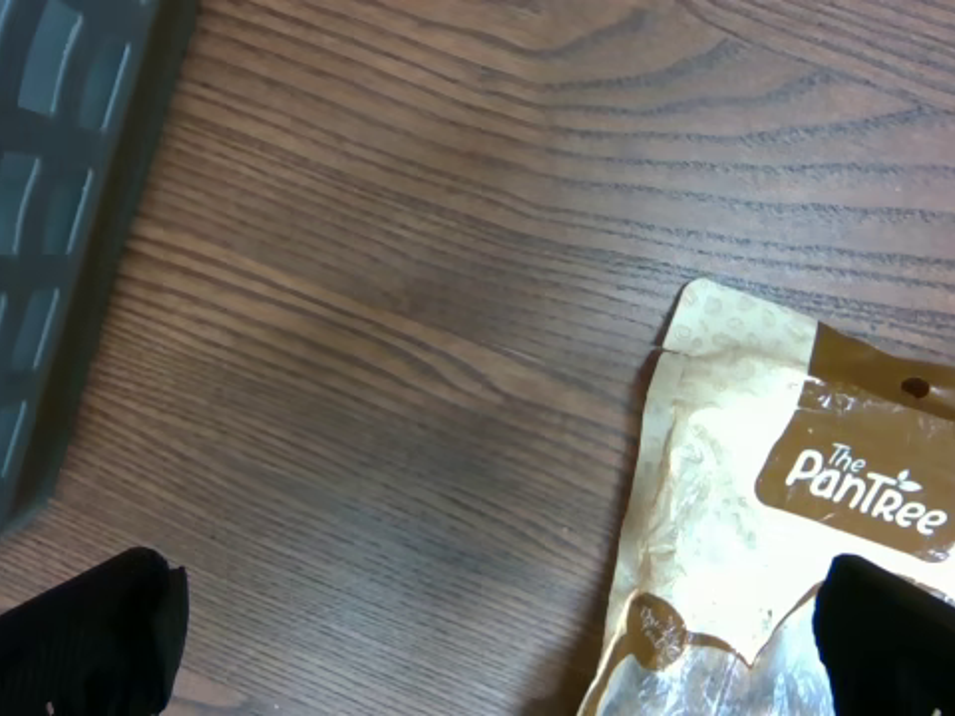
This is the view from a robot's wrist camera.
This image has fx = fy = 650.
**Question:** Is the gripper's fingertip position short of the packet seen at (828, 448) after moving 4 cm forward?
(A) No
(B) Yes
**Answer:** (B) Yes

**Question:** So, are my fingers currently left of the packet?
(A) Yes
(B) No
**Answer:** (A) Yes

